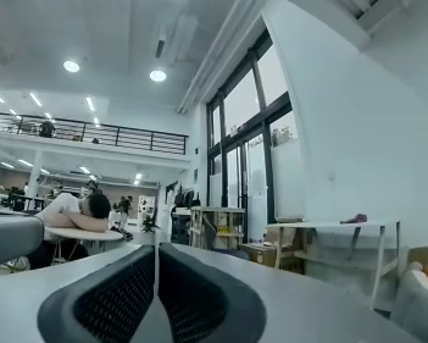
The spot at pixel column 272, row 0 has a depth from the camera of 2.61 meters.
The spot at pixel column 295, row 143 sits 2.90 meters from the camera.
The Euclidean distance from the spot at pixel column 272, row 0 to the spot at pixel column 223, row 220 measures 3.77 meters.
